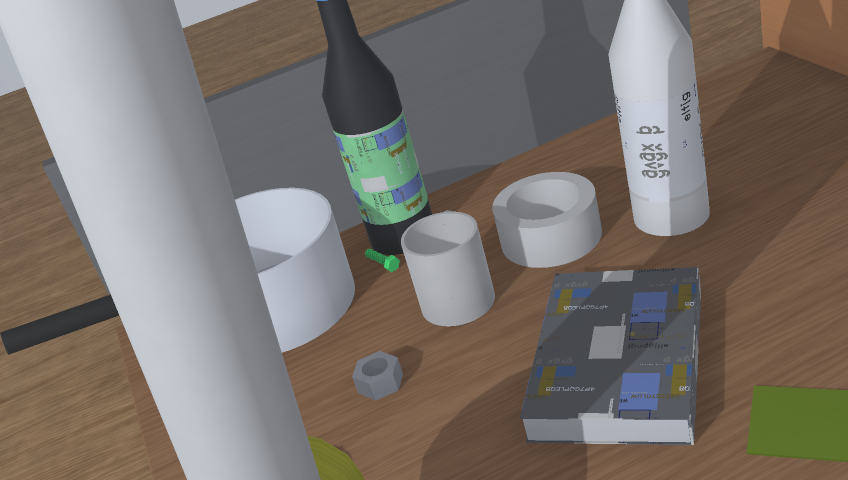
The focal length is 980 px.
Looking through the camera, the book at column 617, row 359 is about 0.801 m away.
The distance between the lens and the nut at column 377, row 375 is 0.871 m.
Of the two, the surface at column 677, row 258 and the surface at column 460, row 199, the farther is the surface at column 460, row 199.
